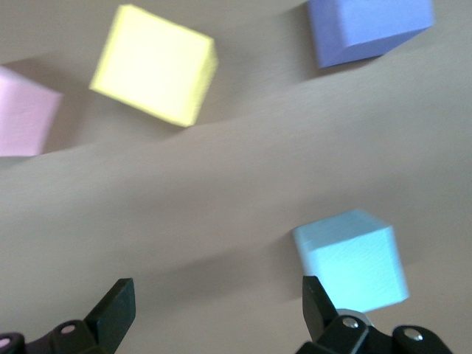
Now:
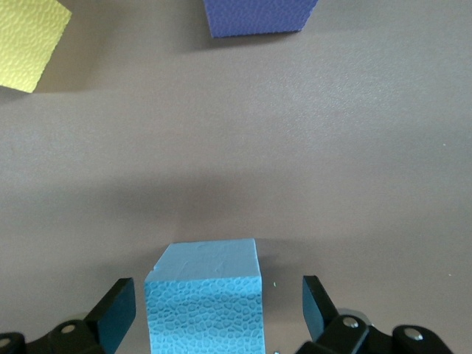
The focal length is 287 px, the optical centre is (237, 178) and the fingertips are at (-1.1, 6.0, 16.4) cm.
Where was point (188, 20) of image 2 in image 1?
[301, 59]
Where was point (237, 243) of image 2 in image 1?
[346, 214]
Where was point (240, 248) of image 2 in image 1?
[351, 217]
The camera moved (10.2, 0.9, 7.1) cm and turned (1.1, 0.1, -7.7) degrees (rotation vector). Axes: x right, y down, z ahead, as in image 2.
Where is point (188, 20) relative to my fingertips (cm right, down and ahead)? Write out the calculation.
Same point in image 1: (301, 59)
Lens distortion: small
Without the rotation = (301, 59) rotated by (-1.1, -0.1, 7.7) degrees = (315, 75)
Disparity in x = 315 − 188 = 127 px
Pixels from centre = 315 − 237 = 78 px
Depth = (focal length × move right − pixels from centre × move ahead) ÷ disparity = (287 × 10.2 − 78 × 7.1) ÷ 127 = (2927.4 − 553.8) ÷ 127 = 2373.6 ÷ 127 = 18.7 cm
Right of the camera ≈ -3.3 cm
Down from the camera ≈ -10.4 cm
Offset = (right, down, depth) − fingertips = (-3.3, -10.4, 18.7) − (-1.1, 6.0, 16.4) = (-2.2, -16.4, 2.3) cm
Between the fingers? no
